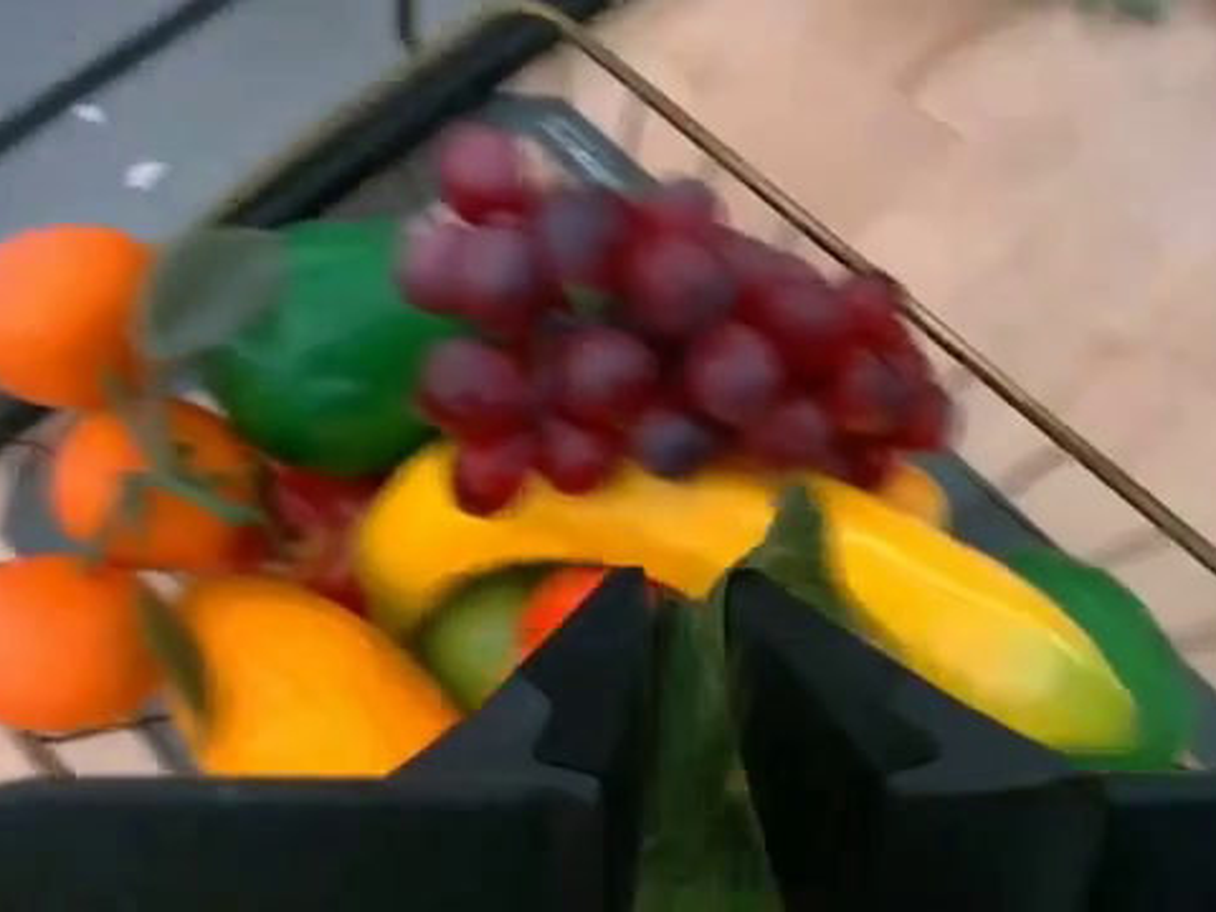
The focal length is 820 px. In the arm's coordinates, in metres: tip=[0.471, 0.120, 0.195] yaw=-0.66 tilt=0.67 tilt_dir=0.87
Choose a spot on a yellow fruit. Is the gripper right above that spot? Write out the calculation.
Yellow fruit: pixel (629, 518)
Where the gripper would land: (621, 690)
Gap right in the image ≈ -0.004 m
Gap up in the image ≈ 0.028 m
Image right, in the arm's axes = (cos(yaw), sin(yaw)) = (cos(-0.66), sin(-0.66)) = (0.790, -0.613)
Image up, in the arm's axes = (-sin(yaw), cos(yaw)) = (0.613, 0.790)
Move = gap right × image right + gap up × image up = -0.004 × (0.790, -0.613) + 0.028 × (0.613, 0.790) = (0.014, 0.025) m
Target = tip + move = (0.471, 0.120) + (0.014, 0.025) = (0.485, 0.145) m
Distance to move = √(0.014² + 0.025²) = 0.029 m
Lined up (within 0.02 m)? 0.029 ≥ 0.02, so no
